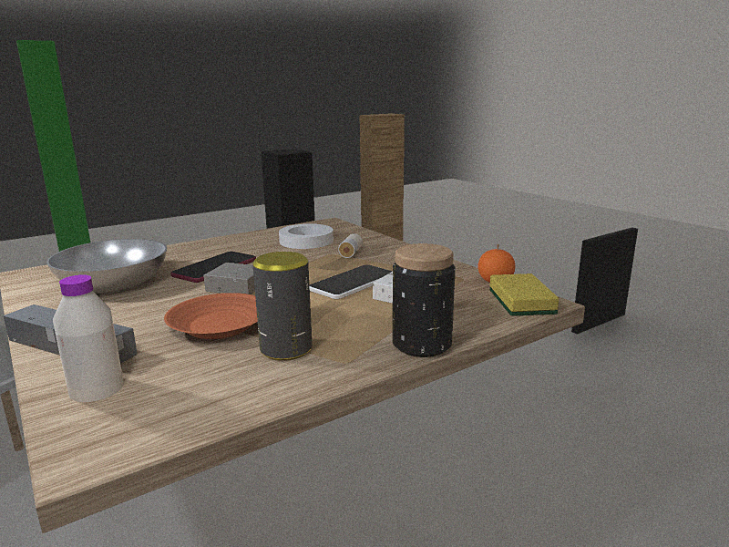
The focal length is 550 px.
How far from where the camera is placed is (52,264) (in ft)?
2.941

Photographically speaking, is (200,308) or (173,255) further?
(173,255)

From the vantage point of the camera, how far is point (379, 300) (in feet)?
2.810

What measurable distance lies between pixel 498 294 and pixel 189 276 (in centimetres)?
51.8

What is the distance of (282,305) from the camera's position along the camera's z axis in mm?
648

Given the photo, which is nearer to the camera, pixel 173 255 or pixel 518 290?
pixel 518 290

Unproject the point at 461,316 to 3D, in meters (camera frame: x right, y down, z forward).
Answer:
(0.140, 0.062, 0.796)

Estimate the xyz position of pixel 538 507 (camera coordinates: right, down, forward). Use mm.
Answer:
(506, 682, 1611)

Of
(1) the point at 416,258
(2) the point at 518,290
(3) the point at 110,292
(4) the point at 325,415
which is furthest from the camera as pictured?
(3) the point at 110,292

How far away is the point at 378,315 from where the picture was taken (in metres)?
0.802

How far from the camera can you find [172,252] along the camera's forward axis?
3.675ft

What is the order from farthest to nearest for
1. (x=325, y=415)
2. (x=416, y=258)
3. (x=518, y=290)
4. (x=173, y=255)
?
(x=173, y=255)
(x=518, y=290)
(x=416, y=258)
(x=325, y=415)

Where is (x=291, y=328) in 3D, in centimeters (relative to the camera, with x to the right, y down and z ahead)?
(-8.8, 6.6, 66.0)

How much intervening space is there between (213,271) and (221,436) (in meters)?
0.425

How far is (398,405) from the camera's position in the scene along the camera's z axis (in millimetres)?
2128

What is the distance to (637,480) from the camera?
171.2 centimetres

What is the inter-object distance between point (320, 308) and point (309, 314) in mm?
150

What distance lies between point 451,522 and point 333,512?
33.7 cm

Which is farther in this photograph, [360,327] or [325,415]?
[360,327]

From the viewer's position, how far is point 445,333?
2.208 ft

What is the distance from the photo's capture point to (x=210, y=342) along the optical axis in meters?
0.727

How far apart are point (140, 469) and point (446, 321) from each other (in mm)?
367

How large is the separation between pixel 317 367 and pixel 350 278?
0.293 meters
